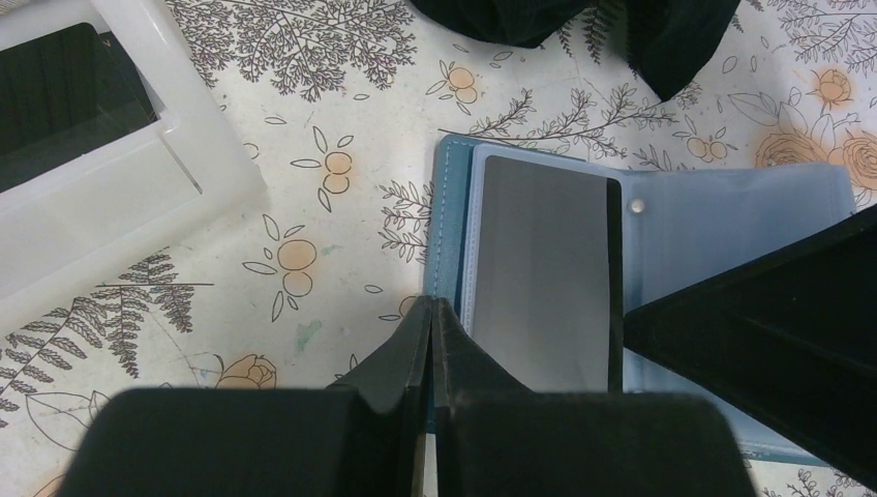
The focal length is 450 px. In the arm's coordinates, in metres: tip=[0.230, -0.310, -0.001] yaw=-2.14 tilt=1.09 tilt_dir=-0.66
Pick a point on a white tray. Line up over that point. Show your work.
White tray: at (134, 197)
Where the gripper would land: (432, 310)
Gap right in the image ≈ -0.082 m
Gap up in the image ≈ 0.024 m
Image right, in the arm's axes = (cos(yaw), sin(yaw)) = (cos(-2.14), sin(-2.14)) = (-0.539, -0.842)
Image up, in the arm's axes = (-sin(yaw), cos(yaw)) = (0.842, -0.539)
Move = gap right × image right + gap up × image up = -0.082 × (-0.539, -0.842) + 0.024 × (0.842, -0.539) = (0.064, 0.056) m
Goal = tip + move = (0.230, -0.310) + (0.064, 0.056) = (0.294, -0.254) m
Length of the move = √(0.064² + 0.056²) = 0.085 m
Lined up before moving (within 0.02 m)? 0.085 ≥ 0.02, so no
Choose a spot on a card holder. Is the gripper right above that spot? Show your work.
Card holder: at (723, 207)
Where the gripper would land: (432, 310)
Gap right in the image ≈ 0.100 m
Gap up in the image ≈ 0.035 m
Image right, in the arm's axes = (cos(yaw), sin(yaw)) = (cos(-2.14), sin(-2.14)) = (-0.539, -0.842)
Image up, in the arm's axes = (-sin(yaw), cos(yaw)) = (0.842, -0.539)
Move = gap right × image right + gap up × image up = 0.100 × (-0.539, -0.842) + 0.035 × (0.842, -0.539) = (-0.024, -0.103) m
Goal = tip + move = (0.230, -0.310) + (-0.024, -0.103) = (0.206, -0.413) m
Length of the move = √((-0.024)² + (-0.103)²) = 0.106 m
Lined up (within 0.02 m)? 0.106 ≥ 0.02, so no
